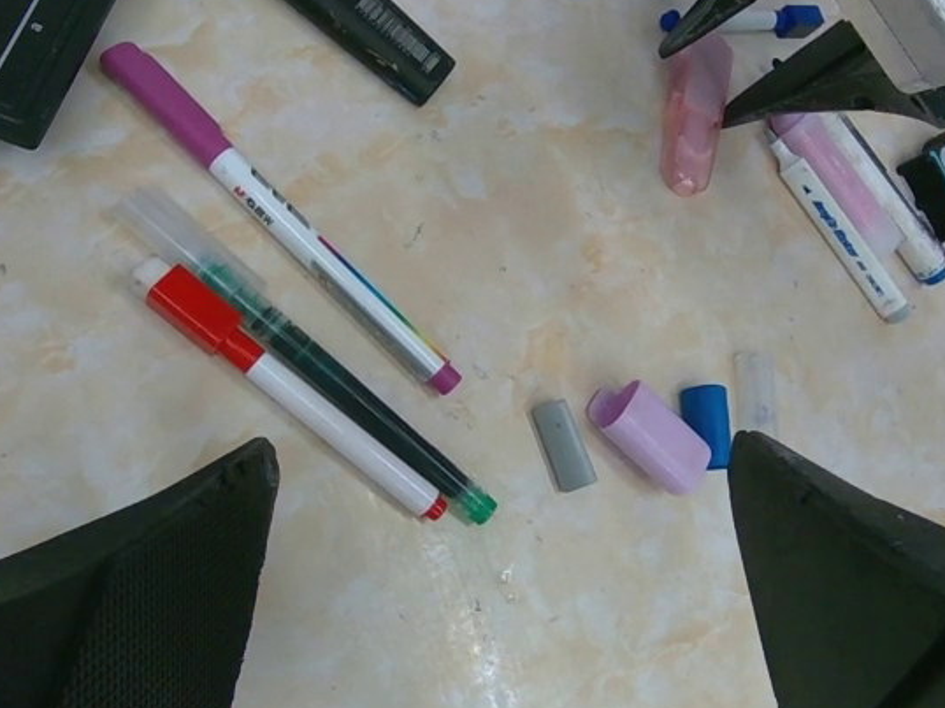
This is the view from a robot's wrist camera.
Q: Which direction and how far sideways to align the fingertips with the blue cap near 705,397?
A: About 7.4 cm right, I think.
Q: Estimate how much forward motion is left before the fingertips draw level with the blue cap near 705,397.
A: Approx. 9.0 cm.
